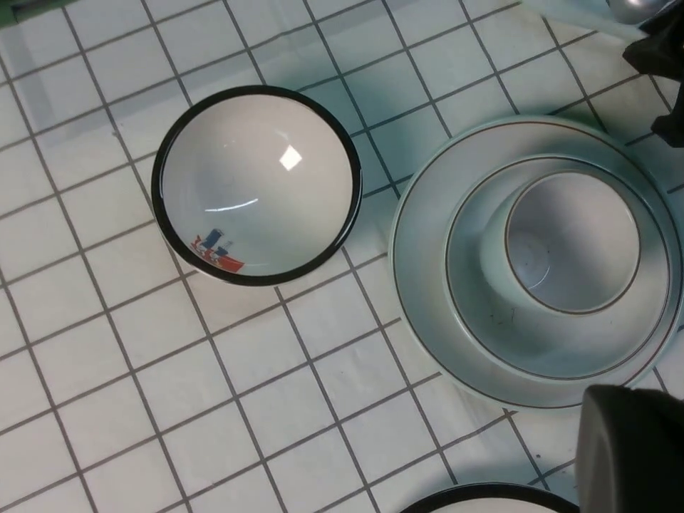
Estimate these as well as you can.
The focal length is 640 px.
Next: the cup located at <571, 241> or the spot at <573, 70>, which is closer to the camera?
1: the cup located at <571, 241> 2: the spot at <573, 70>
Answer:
1: the cup located at <571, 241>
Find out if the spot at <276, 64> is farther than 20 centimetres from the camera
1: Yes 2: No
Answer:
1: Yes
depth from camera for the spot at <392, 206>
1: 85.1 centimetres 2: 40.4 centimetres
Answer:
2: 40.4 centimetres
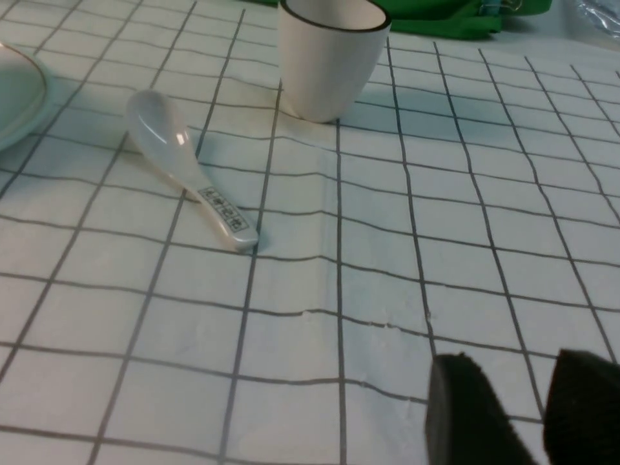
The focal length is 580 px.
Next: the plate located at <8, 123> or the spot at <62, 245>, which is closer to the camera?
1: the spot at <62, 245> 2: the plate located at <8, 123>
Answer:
1: the spot at <62, 245>
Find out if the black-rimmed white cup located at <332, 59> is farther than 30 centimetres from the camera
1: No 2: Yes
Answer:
2: Yes
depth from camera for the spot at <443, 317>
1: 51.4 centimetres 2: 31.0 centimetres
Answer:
2: 31.0 centimetres
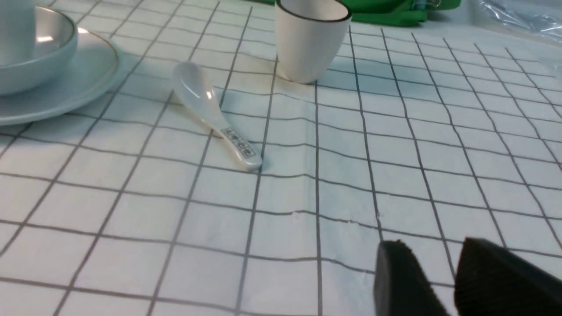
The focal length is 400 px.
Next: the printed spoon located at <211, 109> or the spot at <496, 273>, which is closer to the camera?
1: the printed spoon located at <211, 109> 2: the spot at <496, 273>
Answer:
2: the spot at <496, 273>
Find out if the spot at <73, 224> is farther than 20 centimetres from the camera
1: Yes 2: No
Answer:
1: Yes
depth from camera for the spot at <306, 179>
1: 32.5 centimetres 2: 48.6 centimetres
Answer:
1: 32.5 centimetres
